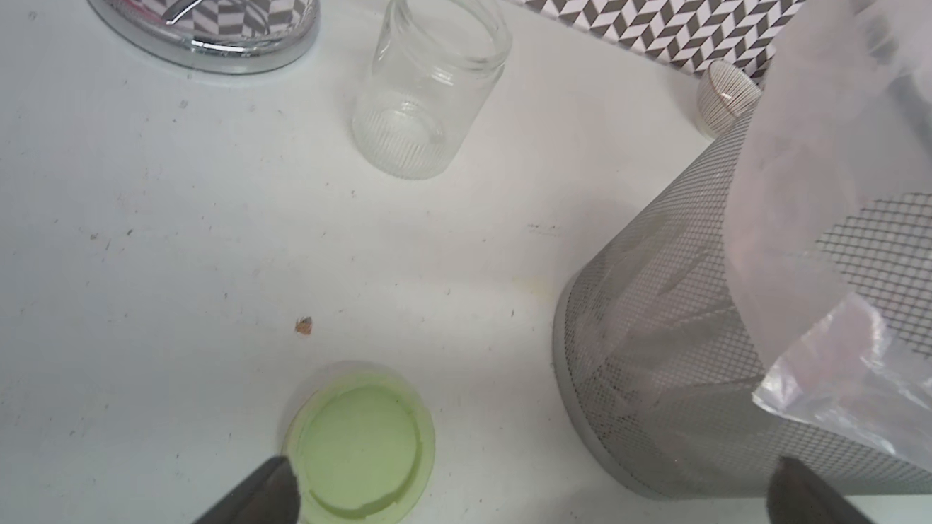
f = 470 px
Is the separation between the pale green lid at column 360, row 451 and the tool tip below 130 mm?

no

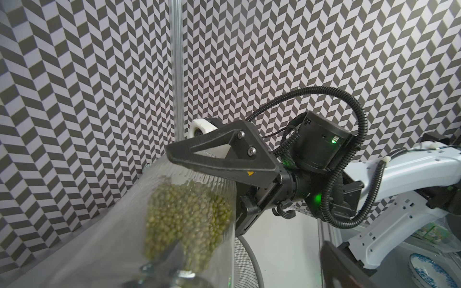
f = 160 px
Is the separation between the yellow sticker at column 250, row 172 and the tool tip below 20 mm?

no

